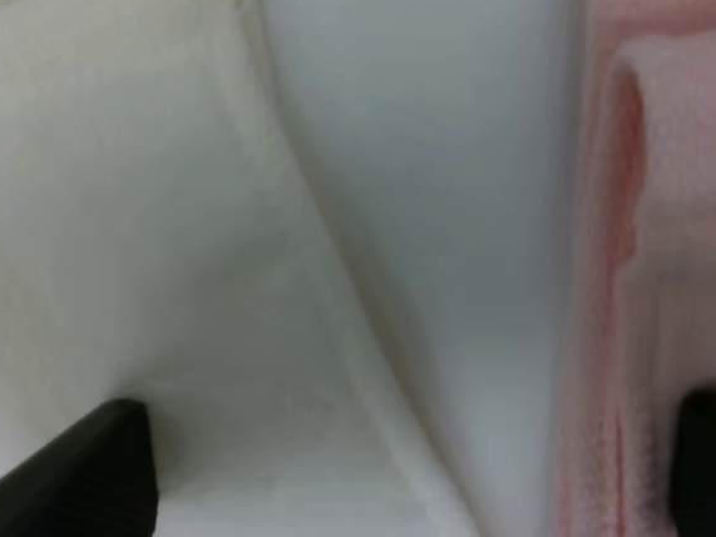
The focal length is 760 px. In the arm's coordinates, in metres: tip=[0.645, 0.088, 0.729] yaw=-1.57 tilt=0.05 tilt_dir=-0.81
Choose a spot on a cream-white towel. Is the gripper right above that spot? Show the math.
Cream-white towel: at (173, 250)
Spot straight below the gripper: (412, 427)
Error right in the picture: about -0.036 m
Error up in the picture: about 0.031 m
Picture right, in the arm's axes = (cos(yaw), sin(yaw)) = (cos(-1.57), sin(-1.57)) = (0.001, -1.000)
Picture up, in the arm's axes = (-sin(yaw), cos(yaw)) = (1.000, 0.001)
Move = error right * picture right + error up * picture up = -0.036 * (0.001, -1.000) + 0.031 * (1.000, 0.001) = (0.031, 0.036) m
Goal = tip + move = (0.645, 0.088) + (0.031, 0.036) = (0.676, 0.124) m
Length of the move = sqrt(0.031^2 + 0.036^2) = 0.048 m
Lined up (within 0.02 m)? 0.048 >= 0.02, so no
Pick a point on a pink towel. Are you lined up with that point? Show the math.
Pink towel: at (686, 250)
Spot straight below the gripper: (412, 427)
Error right in the picture: about 0.036 m
Error up in the picture: about 0.034 m
Picture right, in the arm's axes = (cos(yaw), sin(yaw)) = (cos(-1.57), sin(-1.57)) = (0.001, -1.000)
Picture up, in the arm's axes = (-sin(yaw), cos(yaw)) = (1.000, 0.001)
Move = error right * picture right + error up * picture up = 0.036 * (0.001, -1.000) + 0.034 * (1.000, 0.001) = (0.034, -0.036) m
Goal = tip + move = (0.645, 0.088) + (0.034, -0.036) = (0.679, 0.052) m
Length of the move = sqrt(0.034^2 + (-0.036)^2) = 0.050 m
Lined up (within 0.02 m)? 0.050 >= 0.02, so no
